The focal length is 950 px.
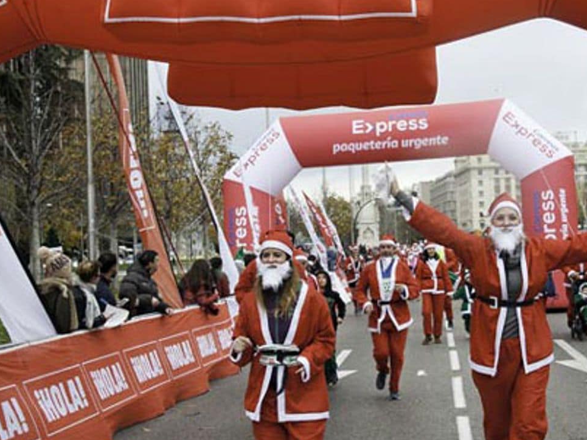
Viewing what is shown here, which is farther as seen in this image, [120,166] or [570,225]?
[120,166]

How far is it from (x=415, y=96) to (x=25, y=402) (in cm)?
373

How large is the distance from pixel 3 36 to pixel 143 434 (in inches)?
165

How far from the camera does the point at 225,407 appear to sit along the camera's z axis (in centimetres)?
1061

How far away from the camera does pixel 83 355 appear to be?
339 inches

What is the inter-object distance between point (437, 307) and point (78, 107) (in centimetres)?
1935

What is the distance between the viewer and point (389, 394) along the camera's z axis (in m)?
10.9

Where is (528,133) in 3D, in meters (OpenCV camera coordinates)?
(5.14, -1.89, 20.50)

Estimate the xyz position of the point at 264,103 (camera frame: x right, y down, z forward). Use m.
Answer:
(-0.22, -0.90, 7.28)

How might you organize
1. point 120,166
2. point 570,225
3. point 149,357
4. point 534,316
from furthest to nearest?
point 120,166 > point 570,225 > point 149,357 > point 534,316

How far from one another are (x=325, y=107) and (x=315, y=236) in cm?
2103

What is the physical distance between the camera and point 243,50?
6.40m

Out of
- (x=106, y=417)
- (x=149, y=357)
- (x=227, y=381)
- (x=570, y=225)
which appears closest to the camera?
(x=106, y=417)

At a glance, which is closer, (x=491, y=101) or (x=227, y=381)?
(x=227, y=381)

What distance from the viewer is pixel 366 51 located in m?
6.33

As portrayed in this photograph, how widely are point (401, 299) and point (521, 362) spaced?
5321 millimetres

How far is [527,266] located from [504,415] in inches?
37.5

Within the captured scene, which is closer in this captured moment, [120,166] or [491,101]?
[491,101]

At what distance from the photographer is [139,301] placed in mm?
11251

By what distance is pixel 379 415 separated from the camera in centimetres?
961

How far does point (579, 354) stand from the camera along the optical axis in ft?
46.4

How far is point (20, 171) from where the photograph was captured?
26.8 m

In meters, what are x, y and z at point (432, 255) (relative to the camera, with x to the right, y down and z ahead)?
(2.66, 0.68, 18.04)
